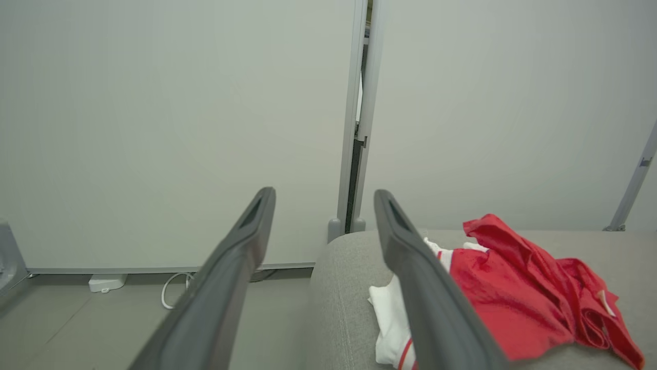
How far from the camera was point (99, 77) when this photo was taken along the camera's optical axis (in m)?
0.56

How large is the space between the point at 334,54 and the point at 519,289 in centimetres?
59.0

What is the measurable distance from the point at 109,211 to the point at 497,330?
880 mm

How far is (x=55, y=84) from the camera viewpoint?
0.55 m

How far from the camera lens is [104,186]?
0.65 m

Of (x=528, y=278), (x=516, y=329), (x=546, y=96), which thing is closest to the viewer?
(x=516, y=329)

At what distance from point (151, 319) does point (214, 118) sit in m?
0.57

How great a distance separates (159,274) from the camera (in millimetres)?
835

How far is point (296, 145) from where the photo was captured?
682mm

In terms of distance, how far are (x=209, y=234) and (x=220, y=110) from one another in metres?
0.36

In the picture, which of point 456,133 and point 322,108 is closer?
point 322,108

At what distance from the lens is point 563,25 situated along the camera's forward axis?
2.099 ft

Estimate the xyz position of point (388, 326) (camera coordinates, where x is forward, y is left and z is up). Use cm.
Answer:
(27.7, -6.9, -15.8)

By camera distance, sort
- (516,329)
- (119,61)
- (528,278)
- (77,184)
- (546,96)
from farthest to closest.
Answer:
(546,96)
(77,184)
(119,61)
(528,278)
(516,329)

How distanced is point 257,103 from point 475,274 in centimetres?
58.2

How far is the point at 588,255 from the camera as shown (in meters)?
0.43

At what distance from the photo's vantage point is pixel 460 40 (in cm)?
63.1

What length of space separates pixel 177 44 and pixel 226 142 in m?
0.24

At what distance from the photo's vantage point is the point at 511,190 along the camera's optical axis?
2.678 feet

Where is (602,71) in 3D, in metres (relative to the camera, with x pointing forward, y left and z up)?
(0.698, -0.832, 0.340)

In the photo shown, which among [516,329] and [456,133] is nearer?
[516,329]

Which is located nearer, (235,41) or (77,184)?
(235,41)

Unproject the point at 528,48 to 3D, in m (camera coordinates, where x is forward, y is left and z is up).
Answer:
(0.654, -0.551, 0.371)
